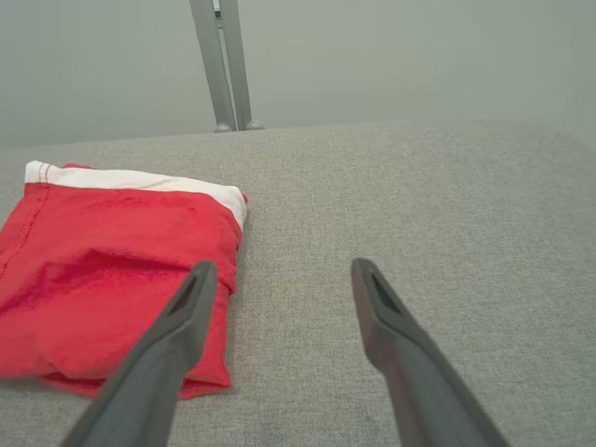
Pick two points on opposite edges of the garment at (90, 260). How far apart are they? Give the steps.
True size ≈ 14.9 cm
Endpoints: (78, 393), (99, 170)
Size in the image = √((99 - 78)² + (393 - 170)²) = 224 px
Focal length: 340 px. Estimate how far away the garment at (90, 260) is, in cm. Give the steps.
Depth = focal length · true size / size in the image = 340 · 14.9 / 224 = 22.6 cm
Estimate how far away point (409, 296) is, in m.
0.221
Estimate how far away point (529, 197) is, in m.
0.286
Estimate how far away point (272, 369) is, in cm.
19.5
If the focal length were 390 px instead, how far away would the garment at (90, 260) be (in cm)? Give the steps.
Depth = focal length · true size / size in the image = 390 · 14.9 / 224 = 25.9 cm
